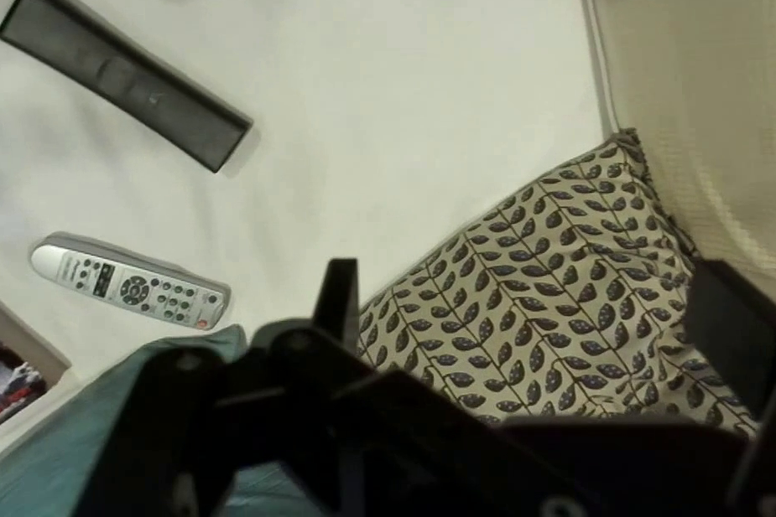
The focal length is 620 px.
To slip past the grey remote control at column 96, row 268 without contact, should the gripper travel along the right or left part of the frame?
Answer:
right
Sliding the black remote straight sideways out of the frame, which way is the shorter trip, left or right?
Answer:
left
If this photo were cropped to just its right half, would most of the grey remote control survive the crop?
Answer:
no
